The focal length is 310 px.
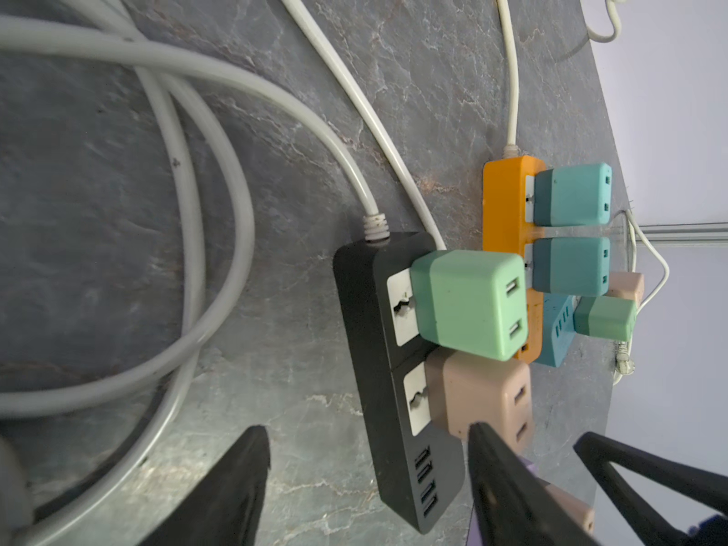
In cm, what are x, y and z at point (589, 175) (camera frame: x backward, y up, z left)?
(-21.8, 6.5, -16.0)

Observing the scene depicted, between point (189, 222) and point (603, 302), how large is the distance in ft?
1.265

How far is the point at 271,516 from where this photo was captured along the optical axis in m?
0.148

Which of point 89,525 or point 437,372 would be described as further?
point 437,372

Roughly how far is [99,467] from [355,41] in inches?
8.12

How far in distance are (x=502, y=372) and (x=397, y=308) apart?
2.14 inches

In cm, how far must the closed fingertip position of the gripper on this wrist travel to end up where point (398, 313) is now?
6.7

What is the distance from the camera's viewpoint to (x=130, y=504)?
0.111 meters

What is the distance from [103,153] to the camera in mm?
100

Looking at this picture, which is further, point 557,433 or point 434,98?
point 557,433

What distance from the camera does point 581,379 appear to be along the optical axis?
476mm

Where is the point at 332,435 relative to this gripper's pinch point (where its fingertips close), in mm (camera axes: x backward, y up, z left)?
(-74, -34, 16)

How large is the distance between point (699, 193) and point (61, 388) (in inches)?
36.75

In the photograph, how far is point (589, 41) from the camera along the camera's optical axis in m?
0.416

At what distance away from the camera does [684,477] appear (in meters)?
0.143

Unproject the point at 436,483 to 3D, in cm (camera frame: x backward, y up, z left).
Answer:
(-18.2, -11.5, -4.2)

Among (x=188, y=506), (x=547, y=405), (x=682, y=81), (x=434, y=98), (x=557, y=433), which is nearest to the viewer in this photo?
(x=188, y=506)

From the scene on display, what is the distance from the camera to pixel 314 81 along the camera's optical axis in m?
0.149

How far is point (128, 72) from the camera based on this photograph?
0.103 metres

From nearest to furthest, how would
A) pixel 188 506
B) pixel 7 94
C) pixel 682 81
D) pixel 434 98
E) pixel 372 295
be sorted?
pixel 188 506 → pixel 7 94 → pixel 372 295 → pixel 434 98 → pixel 682 81

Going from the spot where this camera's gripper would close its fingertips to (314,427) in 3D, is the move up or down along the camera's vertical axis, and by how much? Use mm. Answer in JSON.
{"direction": "down", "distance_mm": 26}

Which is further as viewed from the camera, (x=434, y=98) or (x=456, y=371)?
(x=434, y=98)

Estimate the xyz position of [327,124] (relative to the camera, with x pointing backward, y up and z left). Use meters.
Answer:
(-0.155, 0.071, 0.019)

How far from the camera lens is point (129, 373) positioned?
0.103 meters

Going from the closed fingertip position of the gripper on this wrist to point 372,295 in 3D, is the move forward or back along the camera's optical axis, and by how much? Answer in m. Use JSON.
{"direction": "forward", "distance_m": 0.048}

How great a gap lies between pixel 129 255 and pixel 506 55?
315 millimetres

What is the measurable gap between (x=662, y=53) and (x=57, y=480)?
0.698 meters
